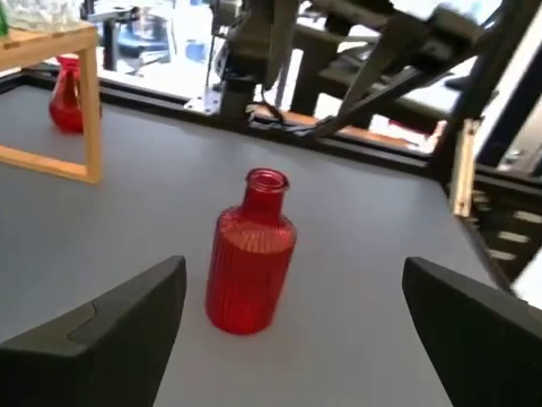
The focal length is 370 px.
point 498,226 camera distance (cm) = 65.6
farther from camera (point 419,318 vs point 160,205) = point 160,205
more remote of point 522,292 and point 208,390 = point 522,292
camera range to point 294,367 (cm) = 27.2
